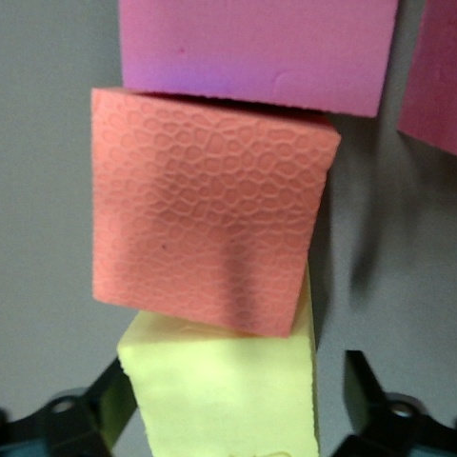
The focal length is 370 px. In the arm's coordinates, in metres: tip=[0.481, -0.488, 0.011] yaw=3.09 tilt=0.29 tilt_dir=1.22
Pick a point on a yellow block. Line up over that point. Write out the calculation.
Yellow block: at (221, 392)
Spot straight below the gripper: (244, 372)
Gap right in the picture ≈ 0.000 m
Gap up in the picture ≈ 0.025 m (measured in the arm's xy plane; from this camera angle, the point appears below the landing spot)
Picture right, in the arm's axes = (cos(yaw), sin(yaw)) = (cos(3.09), sin(3.09)) = (-0.999, 0.052)
Picture up, in the arm's axes = (-sin(yaw), cos(yaw)) = (-0.052, -0.999)
Move = gap right × picture right + gap up × picture up = 0.000 × (-0.999, 0.052) + 0.025 × (-0.052, -0.999) = (-0.001, -0.025) m
Goal = tip + move = (0.481, -0.488) + (-0.001, -0.025) = (0.480, -0.513) m
Distance to move = √((-0.001)² + (-0.025)²) = 0.025 m
Already lined up (within 0.02 m)? 0.025 ≥ 0.02, so no
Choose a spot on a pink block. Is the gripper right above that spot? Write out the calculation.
Pink block: at (314, 54)
Spot straight below the gripper: (244, 372)
Gap right in the picture ≈ 0.027 m
Gap up in the picture ≈ 0.125 m
Picture right, in the arm's axes = (cos(yaw), sin(yaw)) = (cos(3.09), sin(3.09)) = (-0.999, 0.052)
Picture up, in the arm's axes = (-sin(yaw), cos(yaw)) = (-0.052, -0.999)
Move = gap right × picture right + gap up × picture up = 0.027 × (-0.999, 0.052) + 0.125 × (-0.052, -0.999) = (-0.033, -0.123) m
Goal = tip + move = (0.481, -0.488) + (-0.033, -0.123) = (0.448, -0.611) m
Distance to move = √((-0.033)² + (-0.123)²) = 0.127 m
Lined up (within 0.02 m)? 0.127 ≥ 0.02, so no
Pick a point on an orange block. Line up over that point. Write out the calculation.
Orange block: at (208, 186)
Spot straight below the gripper: (244, 372)
Gap right in the picture ≈ 0.001 m
Gap up in the picture ≈ 0.095 m
Picture right, in the arm's axes = (cos(yaw), sin(yaw)) = (cos(3.09), sin(3.09)) = (-0.999, 0.052)
Picture up, in the arm's axes = (-sin(yaw), cos(yaw)) = (-0.052, -0.999)
Move = gap right × picture right + gap up × picture up = 0.001 × (-0.999, 0.052) + 0.095 × (-0.052, -0.999) = (-0.006, -0.095) m
Goal = tip + move = (0.481, -0.488) + (-0.006, -0.095) = (0.475, -0.583) m
Distance to move = √((-0.006)² + (-0.095)²) = 0.095 m
Already lined up (within 0.02 m)? 0.095 ≥ 0.02, so no
